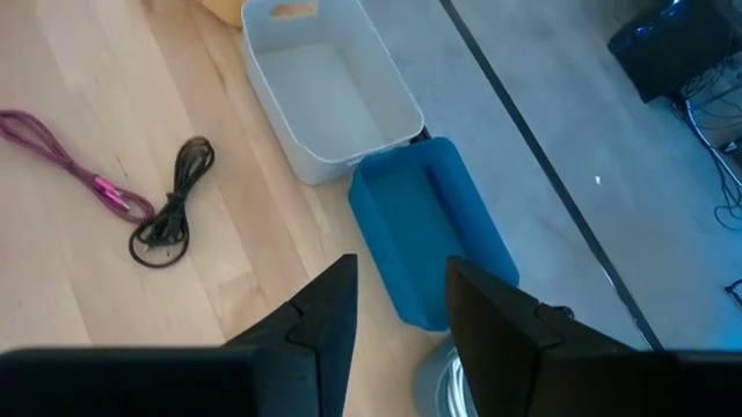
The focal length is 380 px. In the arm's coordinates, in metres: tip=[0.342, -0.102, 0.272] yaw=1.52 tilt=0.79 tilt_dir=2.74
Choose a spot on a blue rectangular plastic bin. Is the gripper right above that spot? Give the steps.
Blue rectangular plastic bin: pixel (423, 220)
Where the gripper would land: (283, 329)
Error right in the image ≈ 0.157 m
Error up in the image ≈ 0.128 m
Image right, in the arm's axes = (cos(yaw), sin(yaw)) = (cos(1.52), sin(1.52)) = (0.051, 0.999)
Image up, in the arm's axes = (-sin(yaw), cos(yaw)) = (-0.999, 0.051)
Move = error right × image right + error up × image up = 0.157 × (0.051, 0.999) + 0.128 × (-0.999, 0.051) = (-0.120, 0.163) m
Target = tip + move = (0.342, -0.102) + (-0.120, 0.163) = (0.222, 0.061) m
Length of the move = √((-0.120)² + 0.163²) = 0.202 m
Lined up (within 0.02 m)? 0.202 ≥ 0.02, so no
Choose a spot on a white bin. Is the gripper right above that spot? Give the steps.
White bin: pixel (339, 103)
Where the gripper would land: (283, 329)
Error right in the image ≈ 0.045 m
Error up in the image ≈ 0.268 m
Image right, in the arm's axes = (cos(yaw), sin(yaw)) = (cos(1.52), sin(1.52)) = (0.051, 0.999)
Image up, in the arm's axes = (-sin(yaw), cos(yaw)) = (-0.999, 0.051)
Move = error right × image right + error up × image up = 0.045 × (0.051, 0.999) + 0.268 × (-0.999, 0.051) = (-0.265, 0.059) m
Target = tip + move = (0.342, -0.102) + (-0.265, 0.059) = (0.077, -0.043) m
Length of the move = √((-0.265)² + 0.059²) = 0.271 m
Lined up (within 0.02 m)? 0.271 ≥ 0.02, so no
